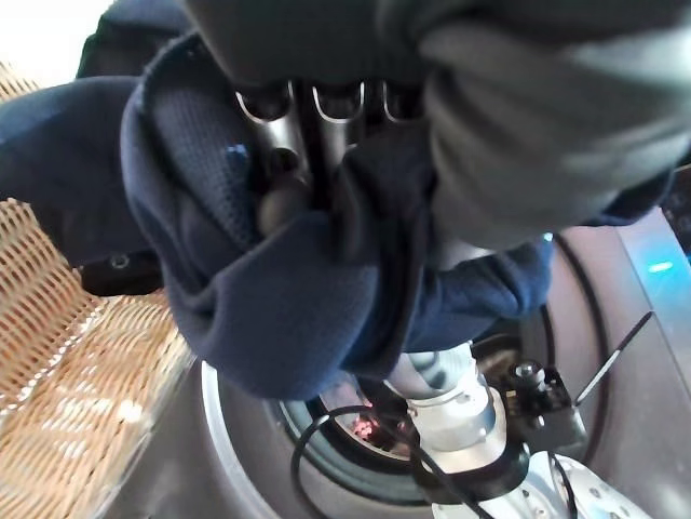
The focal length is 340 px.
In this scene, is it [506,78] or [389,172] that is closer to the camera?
[506,78]

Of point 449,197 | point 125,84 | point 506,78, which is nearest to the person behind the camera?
point 506,78

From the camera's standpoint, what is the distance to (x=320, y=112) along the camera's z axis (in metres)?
0.090

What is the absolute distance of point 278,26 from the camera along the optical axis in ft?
0.218

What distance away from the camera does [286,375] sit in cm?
9.7

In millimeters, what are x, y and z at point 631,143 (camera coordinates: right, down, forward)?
(43, -21, 53)

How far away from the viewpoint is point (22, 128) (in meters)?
0.129

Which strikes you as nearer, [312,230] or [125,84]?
[312,230]

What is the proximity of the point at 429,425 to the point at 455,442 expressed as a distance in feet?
0.080

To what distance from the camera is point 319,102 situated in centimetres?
8.8

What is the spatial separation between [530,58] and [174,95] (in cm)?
8.1

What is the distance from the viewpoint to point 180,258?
95 millimetres

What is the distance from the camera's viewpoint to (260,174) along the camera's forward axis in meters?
0.095

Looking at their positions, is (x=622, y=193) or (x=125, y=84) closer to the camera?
(x=622, y=193)

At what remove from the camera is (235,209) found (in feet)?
0.294

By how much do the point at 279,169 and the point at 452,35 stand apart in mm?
56

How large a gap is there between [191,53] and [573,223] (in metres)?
0.099

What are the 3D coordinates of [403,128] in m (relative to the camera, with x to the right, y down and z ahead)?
(0.013, -0.039, 0.087)

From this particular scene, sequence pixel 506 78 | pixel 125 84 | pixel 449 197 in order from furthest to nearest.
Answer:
pixel 125 84 > pixel 449 197 > pixel 506 78

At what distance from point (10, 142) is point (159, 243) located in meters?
0.097

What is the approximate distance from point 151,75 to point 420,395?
23.6cm

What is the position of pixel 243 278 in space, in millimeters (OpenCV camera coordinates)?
(-29, 0, 88)

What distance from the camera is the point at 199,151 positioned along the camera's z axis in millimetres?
88
